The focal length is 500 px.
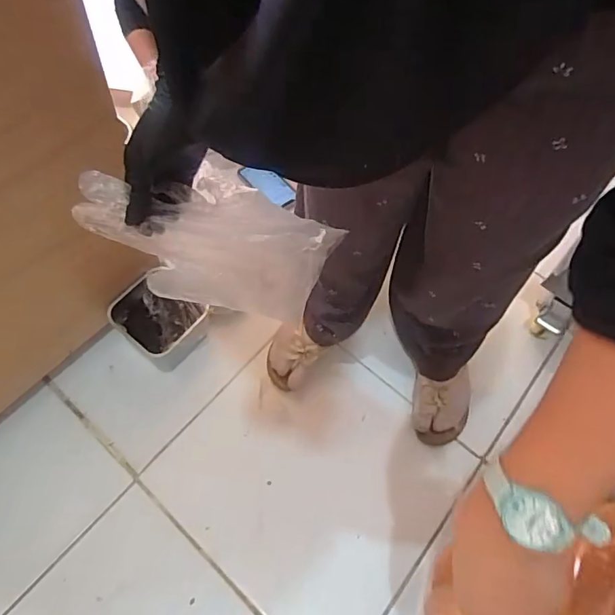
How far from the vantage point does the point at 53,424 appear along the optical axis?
34.33 inches

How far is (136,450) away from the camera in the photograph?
82.7 cm

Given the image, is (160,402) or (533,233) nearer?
(533,233)

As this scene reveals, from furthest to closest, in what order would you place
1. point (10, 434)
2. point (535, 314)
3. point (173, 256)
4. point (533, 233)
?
point (535, 314)
point (10, 434)
point (533, 233)
point (173, 256)

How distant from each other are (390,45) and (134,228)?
0.27 m

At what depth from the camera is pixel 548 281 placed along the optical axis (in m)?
0.87

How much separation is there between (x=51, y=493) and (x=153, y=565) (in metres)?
0.21

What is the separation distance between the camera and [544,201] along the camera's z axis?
511 millimetres

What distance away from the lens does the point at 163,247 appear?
439mm

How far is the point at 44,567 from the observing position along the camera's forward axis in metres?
0.75

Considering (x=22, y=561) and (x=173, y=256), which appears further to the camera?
(x=22, y=561)

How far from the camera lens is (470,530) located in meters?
0.36

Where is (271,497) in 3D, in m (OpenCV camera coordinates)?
(-0.060, 0.298, 0.818)

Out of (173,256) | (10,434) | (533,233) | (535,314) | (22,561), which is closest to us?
(173,256)

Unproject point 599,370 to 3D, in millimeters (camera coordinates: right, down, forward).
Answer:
(159, 33, 292)

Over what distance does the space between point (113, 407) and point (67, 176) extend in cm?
42.6

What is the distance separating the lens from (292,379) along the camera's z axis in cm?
90.0

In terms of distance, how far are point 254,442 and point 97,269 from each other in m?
0.39

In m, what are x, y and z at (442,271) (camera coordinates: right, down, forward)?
(0.181, -0.052, 0.698)

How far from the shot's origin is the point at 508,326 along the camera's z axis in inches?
38.07

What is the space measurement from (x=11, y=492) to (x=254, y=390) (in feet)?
1.40

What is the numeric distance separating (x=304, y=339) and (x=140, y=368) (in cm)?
30.2

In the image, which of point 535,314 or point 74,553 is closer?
point 74,553
